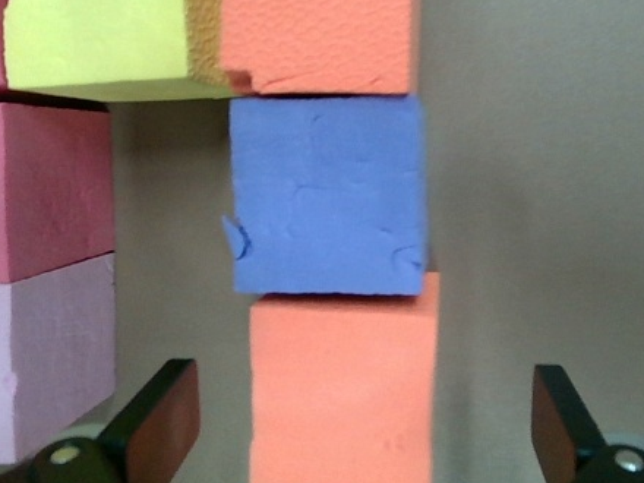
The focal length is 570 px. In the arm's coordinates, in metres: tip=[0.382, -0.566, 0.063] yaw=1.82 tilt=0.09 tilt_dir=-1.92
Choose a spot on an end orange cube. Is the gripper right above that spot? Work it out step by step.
End orange cube: at (344, 407)
Going straight down, the gripper lands at: (372, 378)
Gap right in the image ≈ -0.009 m
Gap up in the image ≈ -0.009 m
Image right, in the arm's axes = (cos(yaw), sin(yaw)) = (cos(1.82), sin(1.82)) = (-0.247, 0.969)
Image up, in the arm's axes = (-sin(yaw), cos(yaw)) = (-0.969, -0.247)
Move = gap right × image right + gap up × image up = -0.009 × (-0.247, 0.969) + (-0.009) × (-0.969, -0.247) = (0.011, -0.006) m
Target = tip + move = (0.382, -0.566) + (0.011, -0.006) = (0.393, -0.572) m
Distance to move = √(0.011² + (-0.006)²) = 0.013 m
Lined up (within 0.02 m)? 0.013 < 0.02, so yes
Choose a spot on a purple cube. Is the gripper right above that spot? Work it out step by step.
Purple cube: at (325, 195)
Going straight down, the gripper lands at: (372, 378)
Gap right in the image ≈ -0.013 m
Gap up in the image ≈ 0.058 m
Image right, in the arm's axes = (cos(yaw), sin(yaw)) = (cos(1.82), sin(1.82)) = (-0.247, 0.969)
Image up, in the arm's axes = (-sin(yaw), cos(yaw)) = (-0.969, -0.247)
Move = gap right × image right + gap up × image up = -0.013 × (-0.247, 0.969) + 0.058 × (-0.969, -0.247) = (-0.053, -0.027) m
Target = tip + move = (0.382, -0.566) + (-0.053, -0.027) = (0.329, -0.593) m
Distance to move = √((-0.053)² + (-0.027)²) = 0.059 m
Lined up (within 0.02 m)? 0.059 ≥ 0.02, so no
